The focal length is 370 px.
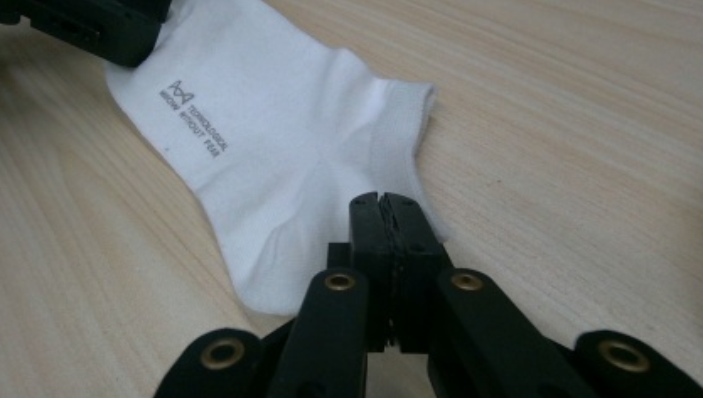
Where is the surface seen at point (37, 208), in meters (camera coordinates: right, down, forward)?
(-0.122, 0.004, 0.140)

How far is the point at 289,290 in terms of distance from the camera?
9.1 centimetres

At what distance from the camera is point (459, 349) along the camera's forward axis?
2.38 inches

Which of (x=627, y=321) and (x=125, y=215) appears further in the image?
(x=125, y=215)

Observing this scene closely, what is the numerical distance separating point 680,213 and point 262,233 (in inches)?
4.81

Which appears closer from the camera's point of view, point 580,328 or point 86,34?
point 580,328

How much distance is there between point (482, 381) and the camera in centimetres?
5.2

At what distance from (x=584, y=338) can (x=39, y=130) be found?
21.0 cm

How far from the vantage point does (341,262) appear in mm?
81

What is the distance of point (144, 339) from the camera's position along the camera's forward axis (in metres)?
0.111

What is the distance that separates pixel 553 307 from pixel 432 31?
119 mm

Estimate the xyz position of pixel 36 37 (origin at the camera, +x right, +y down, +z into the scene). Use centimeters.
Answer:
(-17.0, -8.7, 19.6)

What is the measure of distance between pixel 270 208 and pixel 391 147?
0.130 feet

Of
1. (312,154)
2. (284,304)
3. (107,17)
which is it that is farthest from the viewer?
(107,17)

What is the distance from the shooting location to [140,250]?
0.125 metres

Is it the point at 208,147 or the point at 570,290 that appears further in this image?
the point at 208,147

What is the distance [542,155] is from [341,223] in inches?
2.93

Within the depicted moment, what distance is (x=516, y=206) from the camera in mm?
116

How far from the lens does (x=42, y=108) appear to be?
0.549 feet

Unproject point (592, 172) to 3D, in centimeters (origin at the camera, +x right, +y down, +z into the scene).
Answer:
(7.8, -0.8, 11.8)

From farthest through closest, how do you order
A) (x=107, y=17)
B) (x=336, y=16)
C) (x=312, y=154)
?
(x=336, y=16) → (x=107, y=17) → (x=312, y=154)

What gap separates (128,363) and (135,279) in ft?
0.087

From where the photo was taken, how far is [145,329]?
4.41 inches
